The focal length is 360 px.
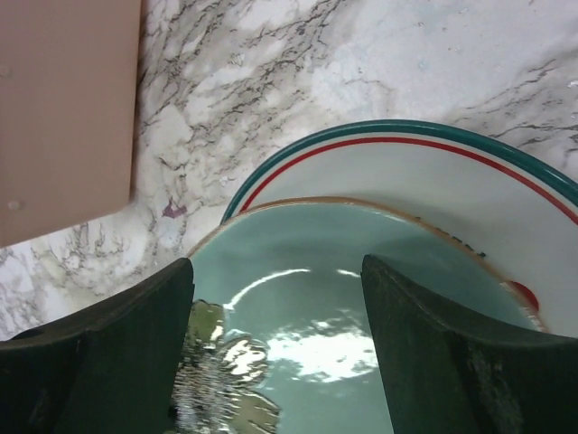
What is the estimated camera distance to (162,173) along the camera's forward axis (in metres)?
0.248

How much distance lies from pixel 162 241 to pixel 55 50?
0.135 m

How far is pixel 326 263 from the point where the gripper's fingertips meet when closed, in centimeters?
2.4

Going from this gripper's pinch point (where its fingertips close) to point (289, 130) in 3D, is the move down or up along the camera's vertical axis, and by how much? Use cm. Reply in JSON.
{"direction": "up", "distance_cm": 6.5}

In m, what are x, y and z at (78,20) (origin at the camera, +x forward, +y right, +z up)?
(0.188, -0.115, 0.107)

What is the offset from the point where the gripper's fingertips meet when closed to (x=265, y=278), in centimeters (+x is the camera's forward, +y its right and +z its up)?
(2.7, -0.7, -1.0)

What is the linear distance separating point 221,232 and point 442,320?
115mm

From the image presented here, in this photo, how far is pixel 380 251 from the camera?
143 millimetres

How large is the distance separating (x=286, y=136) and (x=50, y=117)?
0.429 ft

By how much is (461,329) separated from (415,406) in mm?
28

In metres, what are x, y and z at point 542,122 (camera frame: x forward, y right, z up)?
(0.125, 0.089, 0.034)

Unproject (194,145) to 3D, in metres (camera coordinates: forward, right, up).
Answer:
(0.225, -0.062, 0.047)

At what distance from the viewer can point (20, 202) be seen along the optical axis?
0.194 metres

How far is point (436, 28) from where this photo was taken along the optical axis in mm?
138

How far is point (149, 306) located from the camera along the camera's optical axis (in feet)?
0.338

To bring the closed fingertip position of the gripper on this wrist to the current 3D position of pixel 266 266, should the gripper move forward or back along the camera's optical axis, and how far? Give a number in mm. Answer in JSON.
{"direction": "forward", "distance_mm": 24}

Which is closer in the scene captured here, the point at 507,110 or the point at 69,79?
the point at 507,110

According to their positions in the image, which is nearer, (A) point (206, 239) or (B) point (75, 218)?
(A) point (206, 239)

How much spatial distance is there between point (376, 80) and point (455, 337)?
12.1cm

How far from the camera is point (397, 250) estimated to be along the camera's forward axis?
0.138 meters

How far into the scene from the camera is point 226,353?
193mm

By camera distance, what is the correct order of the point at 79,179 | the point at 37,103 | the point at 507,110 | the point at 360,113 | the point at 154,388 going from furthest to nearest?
1. the point at 79,179
2. the point at 37,103
3. the point at 360,113
4. the point at 507,110
5. the point at 154,388

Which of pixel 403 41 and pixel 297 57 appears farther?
pixel 297 57

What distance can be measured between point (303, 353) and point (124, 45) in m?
0.210

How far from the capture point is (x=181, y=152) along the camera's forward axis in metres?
0.233

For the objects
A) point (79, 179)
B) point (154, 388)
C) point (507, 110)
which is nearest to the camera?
point (154, 388)

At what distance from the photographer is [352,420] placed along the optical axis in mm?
171
